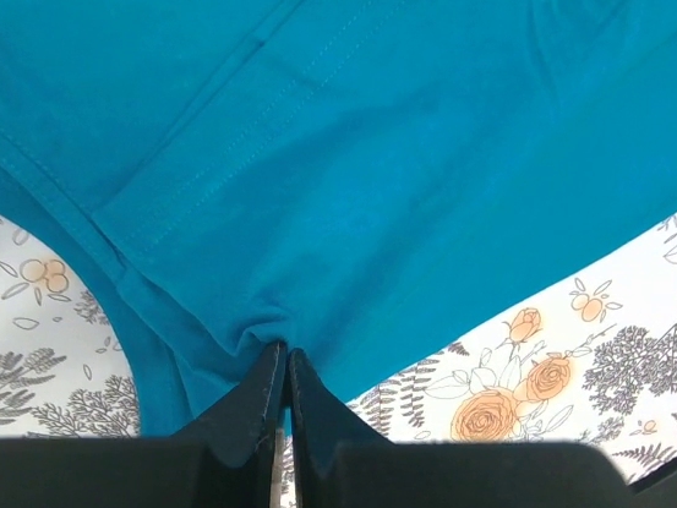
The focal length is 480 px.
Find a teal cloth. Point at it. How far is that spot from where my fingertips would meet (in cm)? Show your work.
Where the fingertips would meet: at (284, 356), depth: about 14.9 cm
Teal cloth: at (340, 178), depth: about 18.3 cm
Ahead = object depth - fingertip depth = 18.3 - 14.9 = 3.4 cm
Right of the fingertips: about 2.1 cm
Down from the fingertips: about -6.4 cm
Distance = sqrt(ahead^2 + right^2 + down^2) = sqrt(3.4^2 + 2.1^2 + (-6.4)^2) = 7.5 cm
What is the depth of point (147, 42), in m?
0.16
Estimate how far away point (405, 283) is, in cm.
20.2
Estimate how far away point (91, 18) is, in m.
0.15
